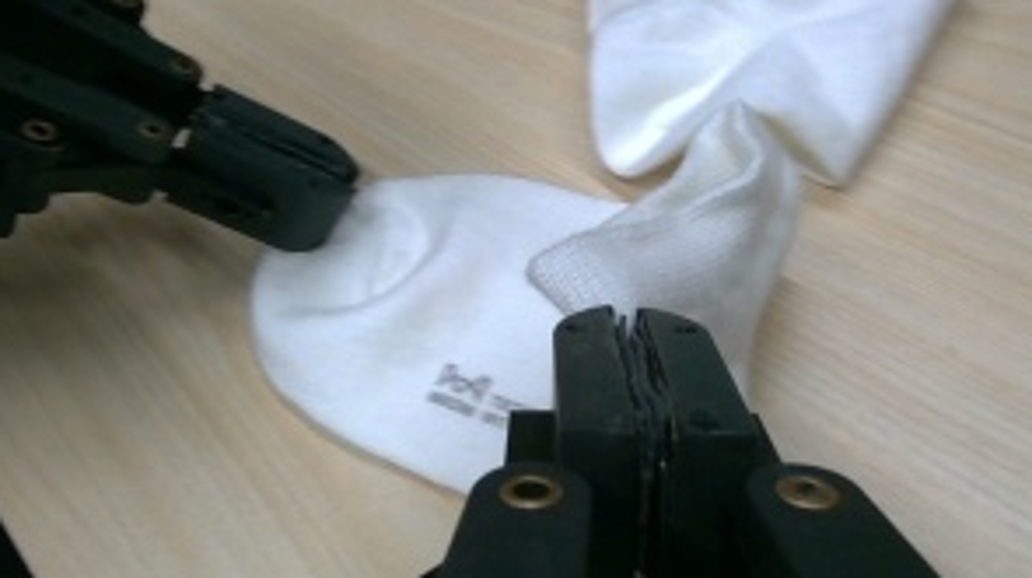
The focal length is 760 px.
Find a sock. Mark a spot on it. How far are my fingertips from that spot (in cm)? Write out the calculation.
Where the fingertips would meet: at (618, 366), depth: about 11.2 cm
Sock: at (774, 1), depth: about 19.7 cm
Ahead = object depth - fingertip depth = 19.7 - 11.2 = 8.5 cm
Right of the fingertips: about 4.8 cm
Down from the fingertips: about -9.0 cm
Total distance = sqrt(ahead^2 + right^2 + down^2) = sqrt(8.5^2 + 4.8^2 + (-9.0)^2) = 13.3 cm
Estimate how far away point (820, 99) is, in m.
0.175
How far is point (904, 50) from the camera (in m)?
0.181
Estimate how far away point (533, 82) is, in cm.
22.2
